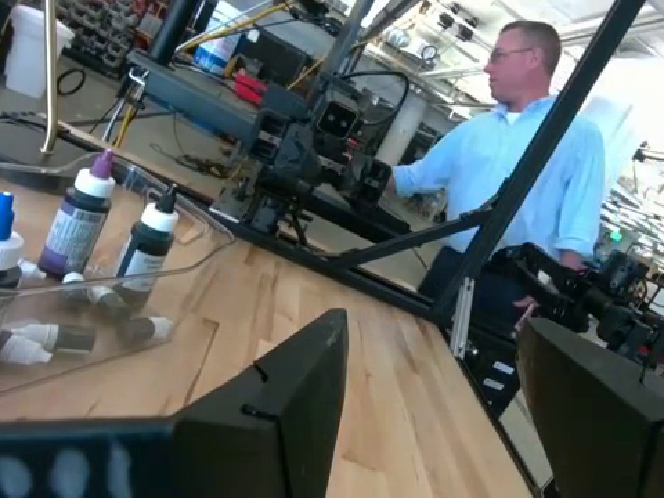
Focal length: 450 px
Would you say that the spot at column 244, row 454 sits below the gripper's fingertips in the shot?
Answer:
Yes.
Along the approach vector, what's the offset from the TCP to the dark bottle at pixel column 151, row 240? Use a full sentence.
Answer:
Ignoring sideways offset, the dark bottle at pixel column 151, row 240 is ahead of the fingertips along the approach axis by 214 millimeters.
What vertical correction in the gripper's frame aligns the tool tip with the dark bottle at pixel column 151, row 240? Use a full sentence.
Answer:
The TCP, moving up or down in the gripper's own frame to center on the dark bottle at pixel column 151, row 240, needs to go 47 millimeters down.
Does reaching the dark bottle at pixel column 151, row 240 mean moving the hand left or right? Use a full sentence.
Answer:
With respect to the fingers, the dark bottle at pixel column 151, row 240 is located on the left.
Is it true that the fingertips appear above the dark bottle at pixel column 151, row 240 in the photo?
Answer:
No.
